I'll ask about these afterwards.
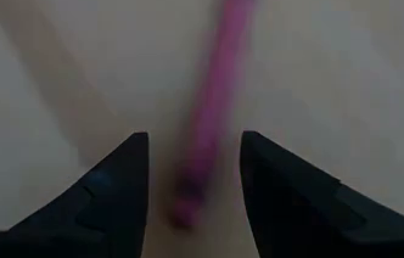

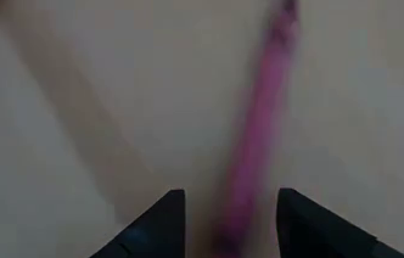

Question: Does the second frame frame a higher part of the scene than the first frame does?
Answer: yes

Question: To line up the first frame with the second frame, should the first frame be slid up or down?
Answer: down

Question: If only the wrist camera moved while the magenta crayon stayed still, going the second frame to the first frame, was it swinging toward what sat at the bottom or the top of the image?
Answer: the bottom

